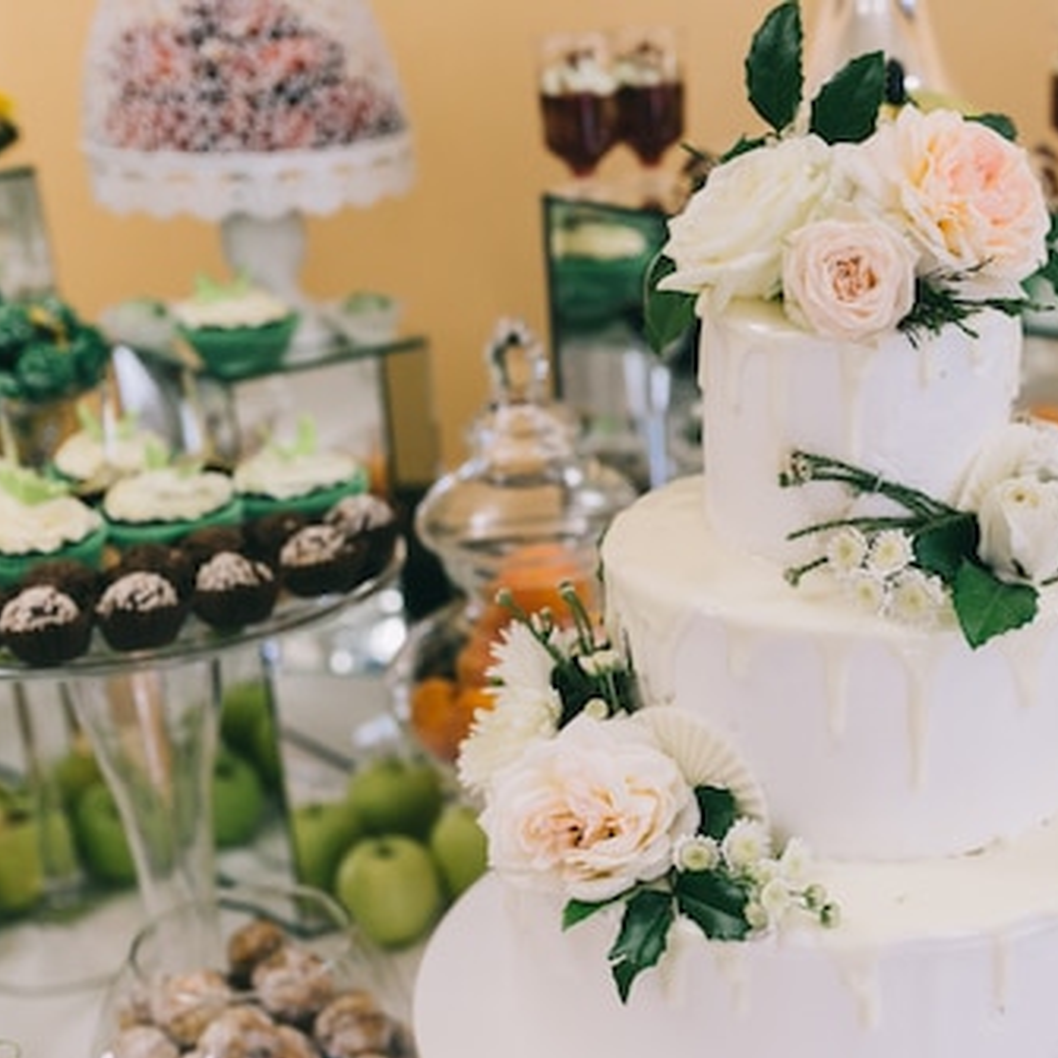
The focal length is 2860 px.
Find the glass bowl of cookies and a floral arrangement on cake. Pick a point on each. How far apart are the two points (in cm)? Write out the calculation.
Glass bowl of cookies: at (266, 1031), depth ≈ 126.2 cm
Floral arrangement on cake: at (623, 800), depth ≈ 102.9 cm
Difference in the image plane ≈ 20.6 cm
Depth difference = 126.2 − 102.9 = 23.3 cm
Distance = √(difference in the image plane² + depth difference²) = √(20.6² + 23.3²) = 31.1 cm
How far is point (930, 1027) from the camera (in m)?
1.071
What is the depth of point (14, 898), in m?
1.561
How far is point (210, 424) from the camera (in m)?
1.674
